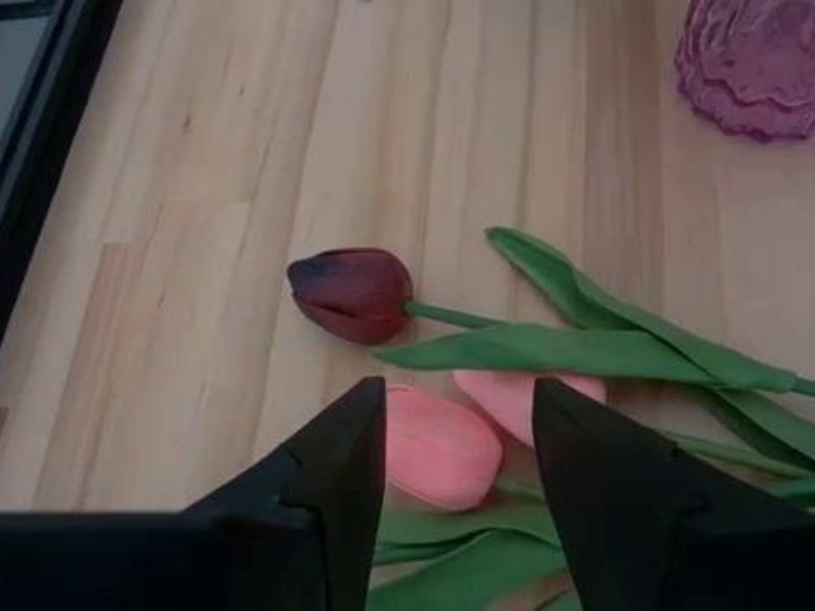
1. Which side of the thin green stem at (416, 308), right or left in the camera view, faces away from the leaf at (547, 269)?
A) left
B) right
A
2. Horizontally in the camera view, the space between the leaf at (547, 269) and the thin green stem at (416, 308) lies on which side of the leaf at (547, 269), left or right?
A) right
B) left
B
